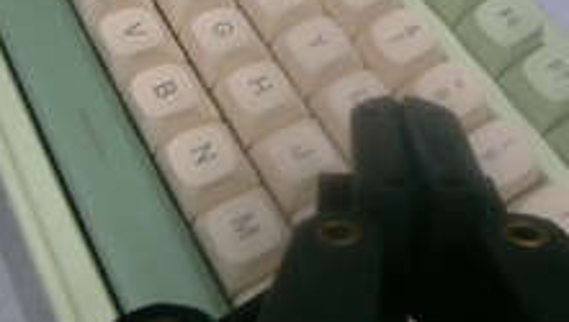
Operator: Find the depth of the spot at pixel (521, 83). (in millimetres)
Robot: 132 mm
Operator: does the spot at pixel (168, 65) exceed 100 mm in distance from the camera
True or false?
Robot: true
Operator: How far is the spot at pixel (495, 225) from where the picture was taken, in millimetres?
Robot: 72 mm
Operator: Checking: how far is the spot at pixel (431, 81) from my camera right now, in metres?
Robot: 0.130 m
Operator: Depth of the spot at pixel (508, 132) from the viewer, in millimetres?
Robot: 124 mm
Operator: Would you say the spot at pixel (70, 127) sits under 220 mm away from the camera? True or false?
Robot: true
